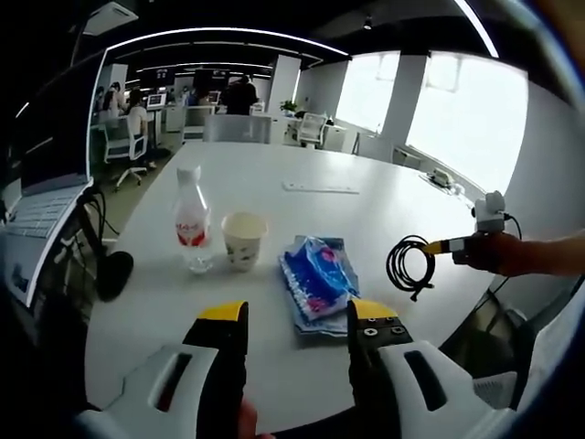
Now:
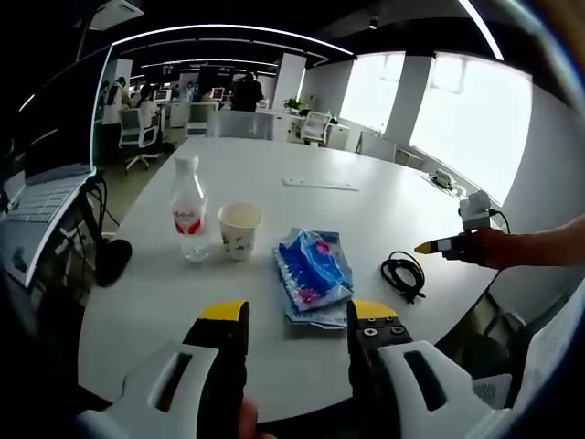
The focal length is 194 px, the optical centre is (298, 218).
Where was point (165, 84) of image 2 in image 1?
[160, 88]
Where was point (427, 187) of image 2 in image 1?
[426, 186]
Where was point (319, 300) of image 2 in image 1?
[328, 308]
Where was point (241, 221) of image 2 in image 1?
[246, 232]
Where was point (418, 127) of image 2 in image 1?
[414, 126]
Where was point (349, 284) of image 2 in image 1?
[356, 291]
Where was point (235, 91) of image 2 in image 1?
[231, 94]
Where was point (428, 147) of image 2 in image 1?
[424, 146]
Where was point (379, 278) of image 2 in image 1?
[385, 282]
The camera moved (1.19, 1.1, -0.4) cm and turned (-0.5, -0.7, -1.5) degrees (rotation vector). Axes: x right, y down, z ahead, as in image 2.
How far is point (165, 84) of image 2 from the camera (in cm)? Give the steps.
In image 1: (160, 88)
Lens distortion: too large to triangulate
Depth ≈ 223.2 cm
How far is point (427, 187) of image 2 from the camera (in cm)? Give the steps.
In image 1: (426, 186)
Lens distortion: too large to triangulate
Depth ≈ 111.0 cm
